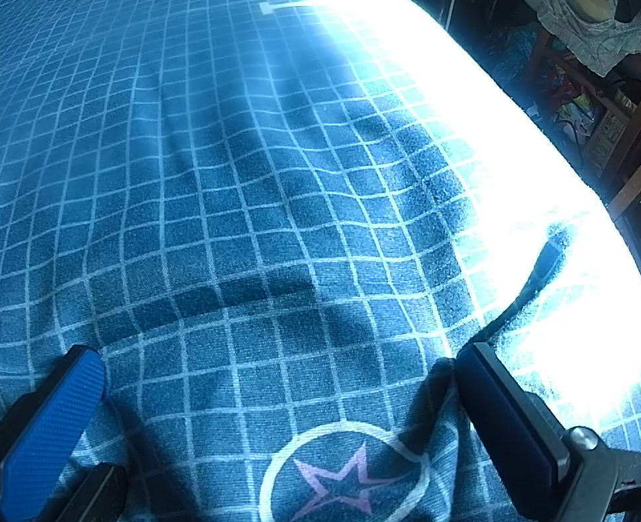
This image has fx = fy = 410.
(1) Of point (560, 79) and point (541, 481), which is a longer way from the camera?
Solution: point (560, 79)
(2) Of point (517, 462) and point (468, 432), which is a longer way from the camera?
Solution: point (468, 432)
(3) Of point (7, 494) and point (128, 285), which is a longer way from the camera?
Solution: point (128, 285)
